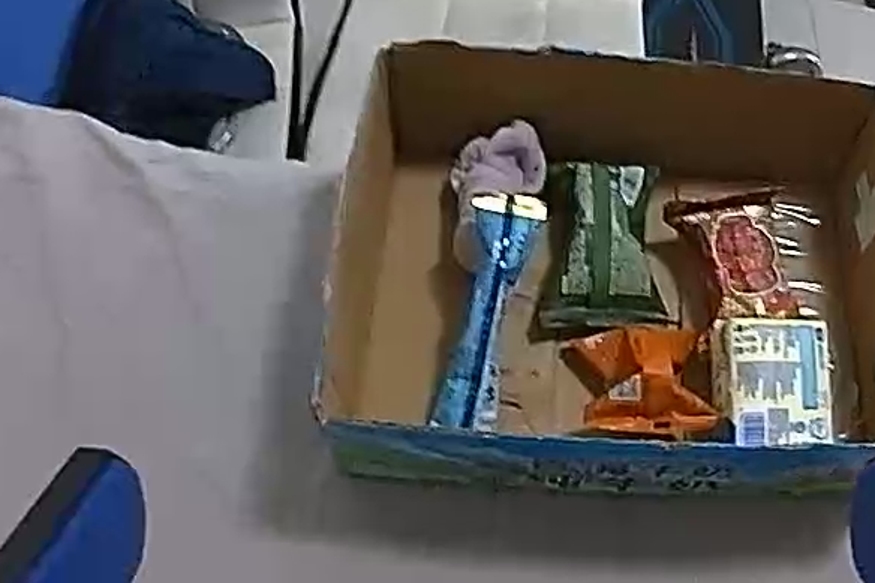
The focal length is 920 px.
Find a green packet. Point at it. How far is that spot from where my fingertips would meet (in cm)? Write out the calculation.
Where the fingertips would meet: at (492, 433), depth ~ 13.1 cm
Green packet: at (604, 285), depth ~ 55.0 cm
Forward = object depth - fingertip depth = 55.0 - 13.1 = 41.9 cm
Right of the fingertips ~ 6.7 cm
Down from the fingertips ~ 2.1 cm
Distance = sqrt(forward**2 + right**2 + down**2) = sqrt(41.9**2 + 6.7**2 + 2.1**2) = 42.5 cm
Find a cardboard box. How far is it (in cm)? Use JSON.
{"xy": [721, 129], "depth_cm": 60.0}
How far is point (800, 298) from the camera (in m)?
0.579
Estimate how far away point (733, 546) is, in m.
0.487
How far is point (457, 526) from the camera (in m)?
0.490
